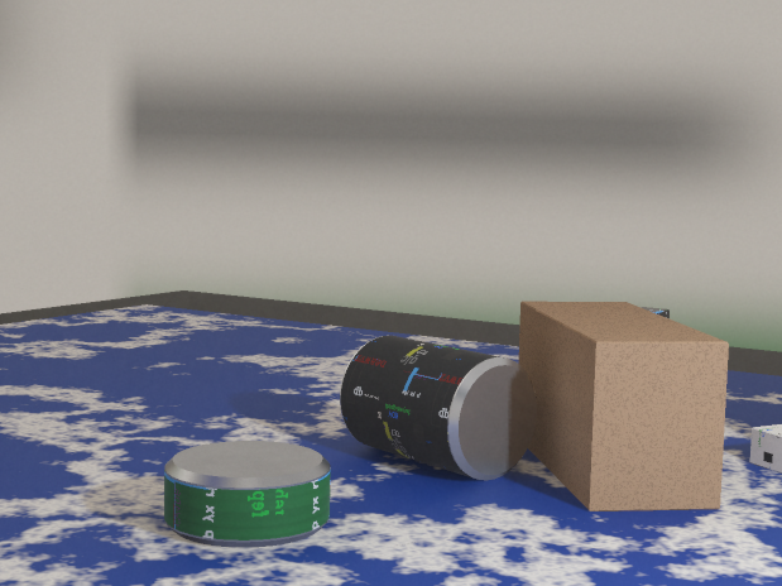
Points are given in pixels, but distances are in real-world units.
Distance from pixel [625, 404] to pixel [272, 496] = 20.3 centimeters
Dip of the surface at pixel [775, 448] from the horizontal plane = 90°
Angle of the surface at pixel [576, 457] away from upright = 0°
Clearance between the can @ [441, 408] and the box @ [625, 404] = 0.9 centimeters
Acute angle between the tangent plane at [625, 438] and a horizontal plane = 90°
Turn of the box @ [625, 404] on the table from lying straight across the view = 83°
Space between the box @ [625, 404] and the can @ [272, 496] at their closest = 14.4 centimeters
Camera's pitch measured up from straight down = 83°
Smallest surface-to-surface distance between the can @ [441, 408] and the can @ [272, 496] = 8.7 centimeters
